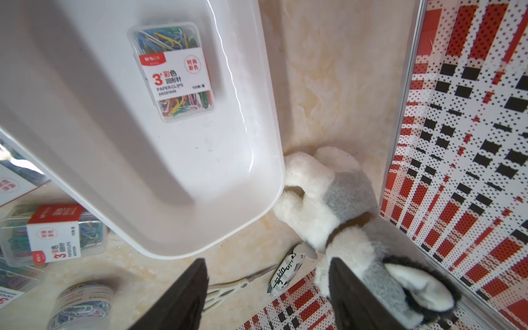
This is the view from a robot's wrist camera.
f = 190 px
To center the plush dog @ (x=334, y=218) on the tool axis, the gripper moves 3 in right and 3 in down.
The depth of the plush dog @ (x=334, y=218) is 9 in.
